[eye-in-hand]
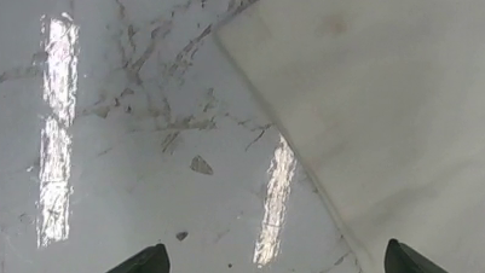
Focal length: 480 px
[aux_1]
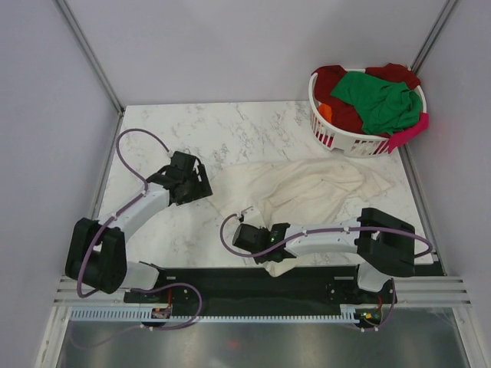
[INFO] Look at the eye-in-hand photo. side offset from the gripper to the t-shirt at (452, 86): Right 83 millimetres
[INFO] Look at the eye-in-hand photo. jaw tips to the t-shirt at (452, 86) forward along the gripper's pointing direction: 99 millimetres
